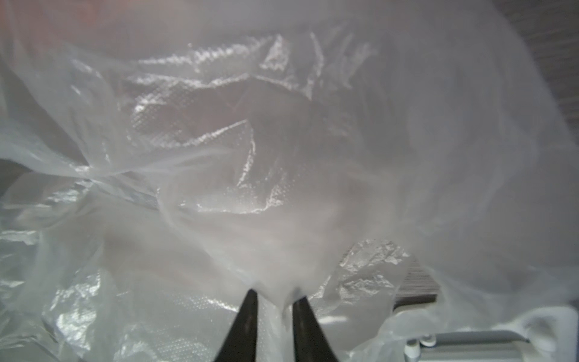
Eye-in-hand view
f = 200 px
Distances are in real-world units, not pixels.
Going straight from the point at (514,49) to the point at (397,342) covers 0.207 metres.
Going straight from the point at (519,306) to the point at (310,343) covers 0.184 metres.
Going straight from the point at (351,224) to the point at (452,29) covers 0.127 metres.
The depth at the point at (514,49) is 0.112 metres.
